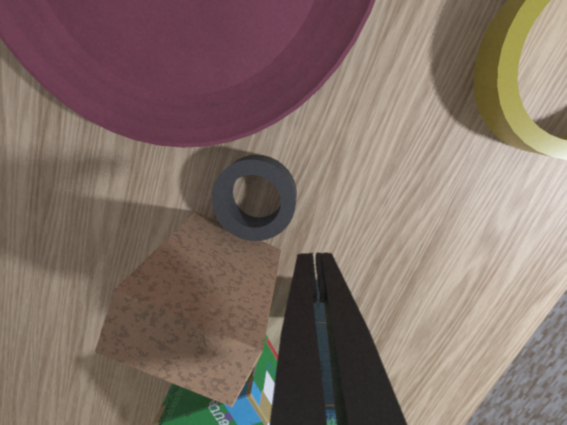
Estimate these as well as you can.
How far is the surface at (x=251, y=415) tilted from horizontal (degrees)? 0°
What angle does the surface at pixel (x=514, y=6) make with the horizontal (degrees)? 90°
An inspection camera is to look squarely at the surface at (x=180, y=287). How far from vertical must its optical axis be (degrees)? 90°
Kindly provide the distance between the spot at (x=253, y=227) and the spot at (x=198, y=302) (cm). 6.7 cm
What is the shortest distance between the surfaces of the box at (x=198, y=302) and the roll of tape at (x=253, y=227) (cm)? 0.4 cm
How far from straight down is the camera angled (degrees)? 19°
